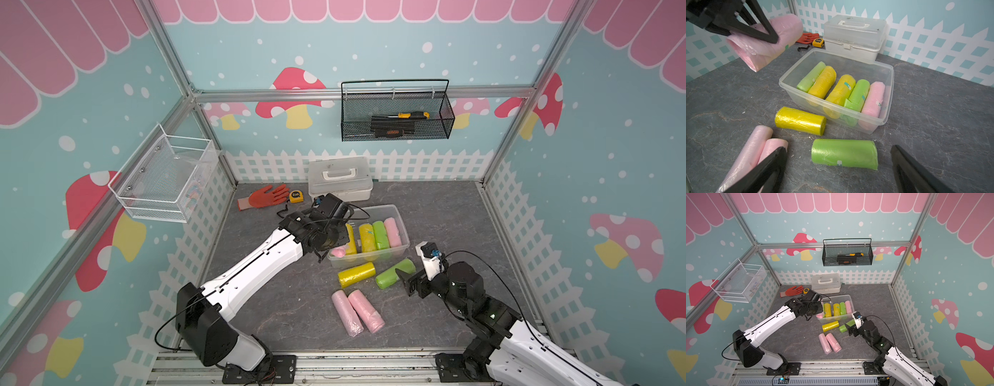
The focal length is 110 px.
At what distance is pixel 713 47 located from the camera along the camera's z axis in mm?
507

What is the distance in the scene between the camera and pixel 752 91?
40.9 centimetres

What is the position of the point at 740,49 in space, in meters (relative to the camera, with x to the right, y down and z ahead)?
(-0.160, -0.067, 0.177)

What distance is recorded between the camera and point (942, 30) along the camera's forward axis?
416mm

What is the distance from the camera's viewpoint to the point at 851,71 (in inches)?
16.15

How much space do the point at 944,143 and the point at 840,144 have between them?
10.90 inches

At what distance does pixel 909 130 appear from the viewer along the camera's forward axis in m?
0.304

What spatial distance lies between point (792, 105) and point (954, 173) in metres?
0.452

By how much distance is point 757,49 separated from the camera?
0.578ft

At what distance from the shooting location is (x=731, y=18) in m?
0.141

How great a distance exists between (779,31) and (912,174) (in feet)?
0.873

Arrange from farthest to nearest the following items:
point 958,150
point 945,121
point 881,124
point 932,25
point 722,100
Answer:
point 932,25, point 722,100, point 945,121, point 958,150, point 881,124

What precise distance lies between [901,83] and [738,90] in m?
0.631

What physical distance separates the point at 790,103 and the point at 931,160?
1.372ft

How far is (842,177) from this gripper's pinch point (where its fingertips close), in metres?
0.191

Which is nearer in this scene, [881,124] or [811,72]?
[881,124]

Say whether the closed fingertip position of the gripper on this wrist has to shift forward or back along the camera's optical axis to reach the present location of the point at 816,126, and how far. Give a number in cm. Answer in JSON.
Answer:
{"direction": "forward", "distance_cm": 17.2}

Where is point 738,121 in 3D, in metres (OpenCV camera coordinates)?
(-0.304, 0.079, 0.331)

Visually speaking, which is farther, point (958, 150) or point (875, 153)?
point (958, 150)

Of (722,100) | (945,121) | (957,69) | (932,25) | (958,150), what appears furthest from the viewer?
(957,69)

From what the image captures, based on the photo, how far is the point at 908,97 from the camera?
1.234 ft

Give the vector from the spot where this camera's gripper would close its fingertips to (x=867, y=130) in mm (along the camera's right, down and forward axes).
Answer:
(75, 35, 176)

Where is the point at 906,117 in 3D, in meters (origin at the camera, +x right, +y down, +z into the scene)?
(0.211, 0.067, 0.330)

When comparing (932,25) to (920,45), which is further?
(920,45)

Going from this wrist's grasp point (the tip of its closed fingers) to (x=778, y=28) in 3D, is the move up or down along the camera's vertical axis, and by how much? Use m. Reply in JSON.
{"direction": "up", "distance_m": 0.167}

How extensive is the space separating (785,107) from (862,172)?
9.73 inches

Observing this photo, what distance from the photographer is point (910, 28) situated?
46.2cm
